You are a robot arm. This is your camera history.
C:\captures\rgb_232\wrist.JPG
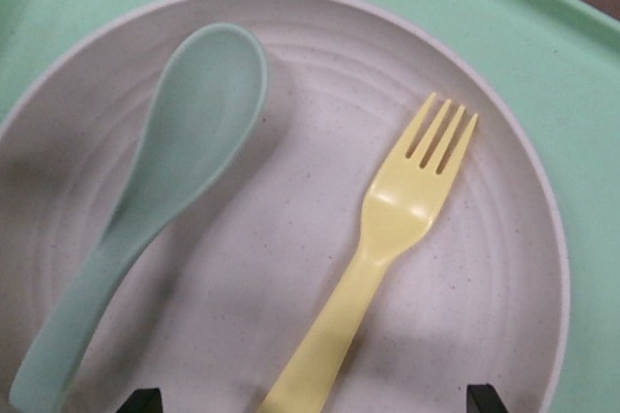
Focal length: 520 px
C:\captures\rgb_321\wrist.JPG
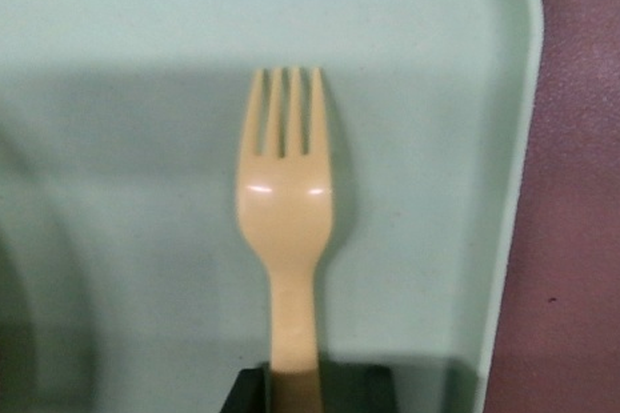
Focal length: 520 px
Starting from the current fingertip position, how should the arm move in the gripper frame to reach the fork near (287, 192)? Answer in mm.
Left by 6 mm, up by 67 mm, back by 22 mm

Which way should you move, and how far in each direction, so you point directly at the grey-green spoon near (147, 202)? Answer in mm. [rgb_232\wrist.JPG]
Left by 55 mm, up by 61 mm

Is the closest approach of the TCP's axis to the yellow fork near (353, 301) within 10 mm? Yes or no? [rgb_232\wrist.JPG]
No

